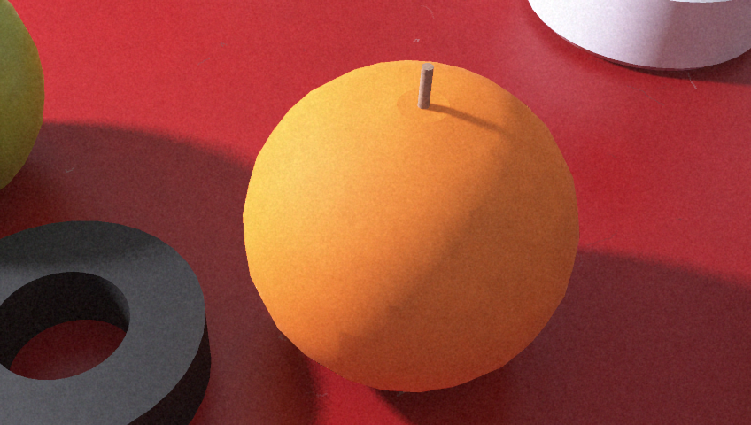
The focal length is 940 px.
Question: Need to know how much deeper the point at (141,277) is than the point at (481,188). In mm, please.
Answer: 42 mm

Question: Quick one: the point at (9,281) nearer the lens than the point at (102,172)?
Answer: Yep

Question: From this vantage point, how far off is the point at (334,84) in mm?
Answer: 213 mm

Question: Distance of the point at (328,312) from the lens in mm?
Answer: 196 mm

Question: How far off is the point at (141,277) from the point at (102,172) in mm?
Answer: 65 mm

